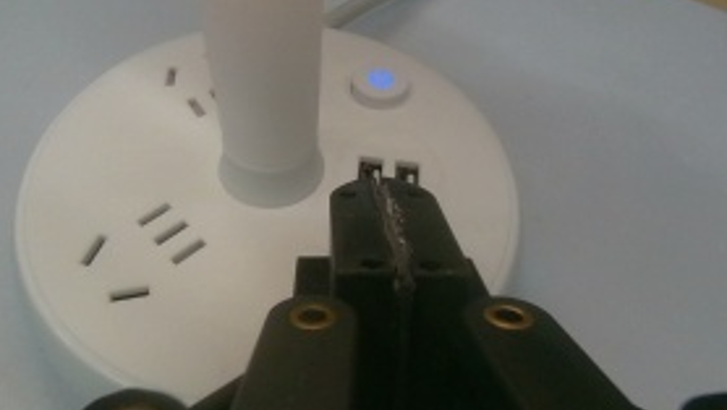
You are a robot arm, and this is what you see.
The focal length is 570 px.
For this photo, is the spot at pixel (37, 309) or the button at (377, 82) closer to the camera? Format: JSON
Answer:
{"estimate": "spot at pixel (37, 309)"}
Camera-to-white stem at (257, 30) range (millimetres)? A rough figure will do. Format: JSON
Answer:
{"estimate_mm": 91}
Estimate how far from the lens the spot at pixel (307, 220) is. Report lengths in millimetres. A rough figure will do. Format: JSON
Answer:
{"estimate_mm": 122}
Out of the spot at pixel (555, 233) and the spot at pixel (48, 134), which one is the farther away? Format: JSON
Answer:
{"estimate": "spot at pixel (555, 233)"}
